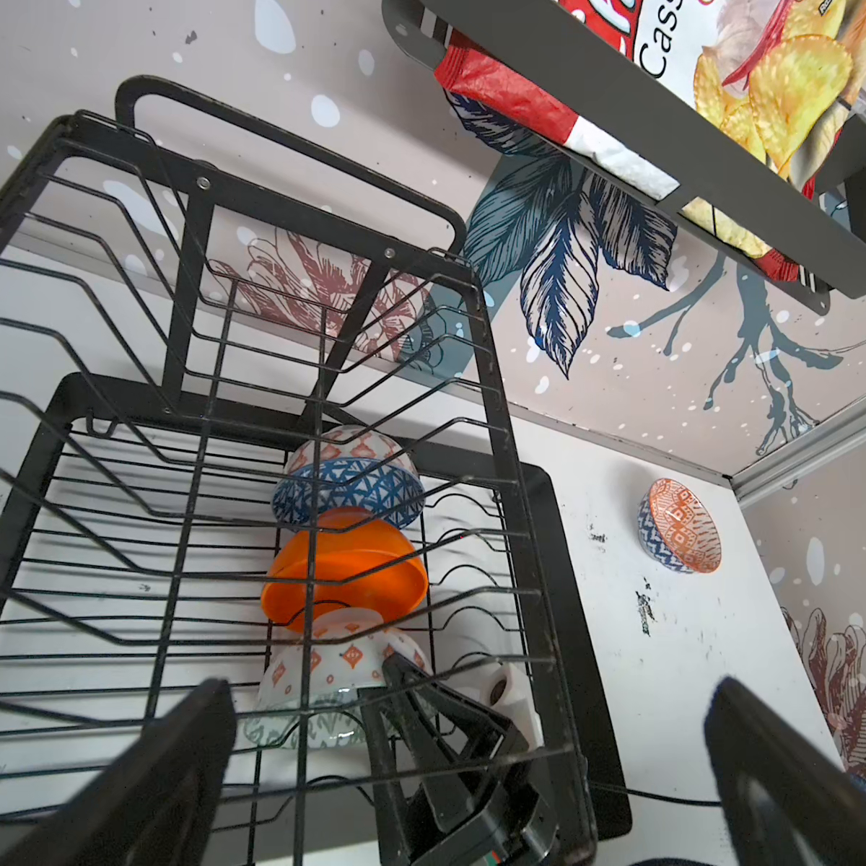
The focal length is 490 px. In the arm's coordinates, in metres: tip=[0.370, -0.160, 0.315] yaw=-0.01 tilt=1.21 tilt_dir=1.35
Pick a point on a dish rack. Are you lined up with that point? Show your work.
Dish rack: pixel (33, 536)
Where the gripper would land if lowered vertically: (214, 809)
Offset right in the image ≈ -0.149 m
Offset up in the image ≈ 0.131 m
Image right, in the arm's axes = (cos(yaw), sin(yaw)) = (cos(-0.01), sin(-0.01)) = (1.000, -0.010)
Image up, in the arm's axes = (-sin(yaw), cos(yaw)) = (0.010, 1.000)
Move = offset right * image right + offset up * image up = -0.149 * (1.000, -0.010) + 0.131 * (0.010, 1.000) = (-0.148, 0.132) m
New position = tip + move = (0.370, -0.160) + (-0.148, 0.132) = (0.222, -0.028) m
Length of the move = sqrt((-0.148)^2 + 0.132^2) = 0.198 m
Lined up (within 0.02 m)? 0.198 >= 0.02, so no
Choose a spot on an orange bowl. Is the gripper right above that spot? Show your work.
Orange bowl: pixel (390, 590)
Where the gripper would land if lowered vertically: (214, 809)
Offset right in the image ≈ 0.078 m
Offset up in the image ≈ 0.121 m
Image right, in the arm's axes = (cos(yaw), sin(yaw)) = (cos(-0.01), sin(-0.01)) = (1.000, -0.010)
Image up, in the arm's axes = (-sin(yaw), cos(yaw)) = (0.010, 1.000)
Move = offset right * image right + offset up * image up = 0.078 * (1.000, -0.010) + 0.121 * (0.010, 1.000) = (0.079, 0.120) m
New position = tip + move = (0.370, -0.160) + (0.079, 0.120) = (0.449, -0.040) m
Length of the move = sqrt(0.079^2 + 0.120^2) = 0.144 m
Lined up (within 0.02 m)? 0.144 >= 0.02, so no
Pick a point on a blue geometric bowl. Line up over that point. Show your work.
Blue geometric bowl: pixel (390, 491)
Where the gripper would land if lowered vertically: (214, 809)
Offset right in the image ≈ 0.057 m
Offset up in the image ≈ 0.176 m
Image right, in the arm's axes = (cos(yaw), sin(yaw)) = (cos(-0.01), sin(-0.01)) = (1.000, -0.010)
Image up, in the arm's axes = (-sin(yaw), cos(yaw)) = (0.010, 1.000)
Move = offset right * image right + offset up * image up = 0.057 * (1.000, -0.010) + 0.176 * (0.010, 1.000) = (0.059, 0.175) m
New position = tip + move = (0.370, -0.160) + (0.059, 0.175) = (0.429, 0.015) m
Length of the move = sqrt(0.059^2 + 0.175^2) = 0.185 m
Lined up to begin with (within 0.02 m)? 0.185 >= 0.02, so no
